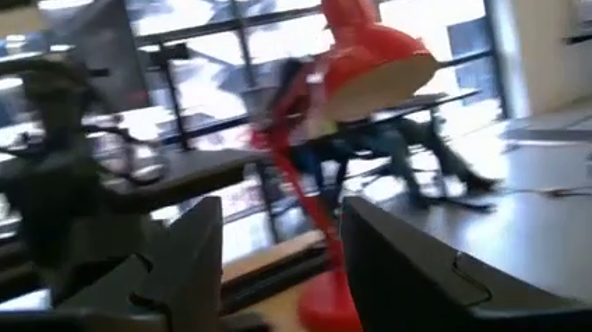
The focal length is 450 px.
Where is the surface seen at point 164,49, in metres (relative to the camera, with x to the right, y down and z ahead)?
(-0.440, -0.389, 1.450)

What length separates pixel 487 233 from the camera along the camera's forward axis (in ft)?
9.225

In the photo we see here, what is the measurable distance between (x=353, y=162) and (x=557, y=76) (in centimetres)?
257.3

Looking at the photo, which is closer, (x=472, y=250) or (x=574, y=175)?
(x=472, y=250)

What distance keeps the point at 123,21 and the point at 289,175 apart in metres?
0.656

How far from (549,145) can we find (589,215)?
1675 mm

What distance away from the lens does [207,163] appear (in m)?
1.176

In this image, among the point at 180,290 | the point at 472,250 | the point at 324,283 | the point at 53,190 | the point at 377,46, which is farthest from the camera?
the point at 472,250

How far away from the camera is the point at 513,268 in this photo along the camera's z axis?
236.4 centimetres

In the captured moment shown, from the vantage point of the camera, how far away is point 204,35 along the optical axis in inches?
137.62

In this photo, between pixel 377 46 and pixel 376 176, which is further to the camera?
pixel 376 176

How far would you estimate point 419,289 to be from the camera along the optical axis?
73 millimetres

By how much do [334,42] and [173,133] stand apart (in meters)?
1.289

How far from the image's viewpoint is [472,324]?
0.061 meters

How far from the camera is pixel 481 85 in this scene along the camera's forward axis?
4.787 metres

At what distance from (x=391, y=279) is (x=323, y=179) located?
3.331 meters

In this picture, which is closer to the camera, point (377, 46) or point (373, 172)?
point (377, 46)

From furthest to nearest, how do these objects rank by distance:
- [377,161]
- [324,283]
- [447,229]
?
[377,161]
[447,229]
[324,283]

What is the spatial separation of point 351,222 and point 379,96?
35.5cm

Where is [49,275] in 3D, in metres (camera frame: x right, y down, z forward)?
(-0.157, 0.070, 0.277)

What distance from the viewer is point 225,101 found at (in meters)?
3.622

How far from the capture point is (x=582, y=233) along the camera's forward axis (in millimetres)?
2560

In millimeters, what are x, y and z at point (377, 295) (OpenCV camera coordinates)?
(15, 24, 88)
